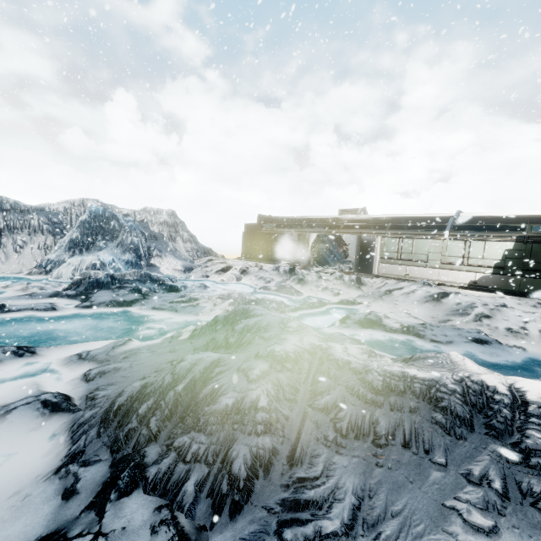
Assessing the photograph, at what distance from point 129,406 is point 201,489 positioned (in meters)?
1.88

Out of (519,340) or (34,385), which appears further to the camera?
(519,340)

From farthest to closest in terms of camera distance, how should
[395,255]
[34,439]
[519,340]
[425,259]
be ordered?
1. [395,255]
2. [425,259]
3. [519,340]
4. [34,439]

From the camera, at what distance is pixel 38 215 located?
71.7 feet

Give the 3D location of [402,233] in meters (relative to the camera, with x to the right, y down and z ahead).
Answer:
(8.81, -2.45, 18.02)

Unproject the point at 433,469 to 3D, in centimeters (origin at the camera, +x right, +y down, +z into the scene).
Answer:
(157, 192, 262)

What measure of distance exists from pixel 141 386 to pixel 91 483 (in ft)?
4.25

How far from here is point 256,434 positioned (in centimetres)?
315

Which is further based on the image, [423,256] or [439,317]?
[423,256]

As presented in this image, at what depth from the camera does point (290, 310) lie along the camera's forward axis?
11789 millimetres

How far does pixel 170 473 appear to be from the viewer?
9.68 feet

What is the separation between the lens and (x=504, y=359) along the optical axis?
8172 mm

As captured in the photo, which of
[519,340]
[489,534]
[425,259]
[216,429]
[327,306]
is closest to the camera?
[489,534]

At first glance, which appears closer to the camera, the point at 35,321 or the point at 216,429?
the point at 216,429

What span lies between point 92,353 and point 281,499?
590 cm

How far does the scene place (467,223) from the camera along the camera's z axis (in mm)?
16984

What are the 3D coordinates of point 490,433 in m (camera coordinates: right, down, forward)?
(2.26, 1.67, 2.77)

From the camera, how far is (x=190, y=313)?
10.6 meters

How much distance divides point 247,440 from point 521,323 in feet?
38.5

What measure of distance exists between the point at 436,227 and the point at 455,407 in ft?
71.1

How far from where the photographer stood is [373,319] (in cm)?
1039

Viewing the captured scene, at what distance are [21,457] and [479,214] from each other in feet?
73.9

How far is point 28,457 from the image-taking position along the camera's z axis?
377 centimetres
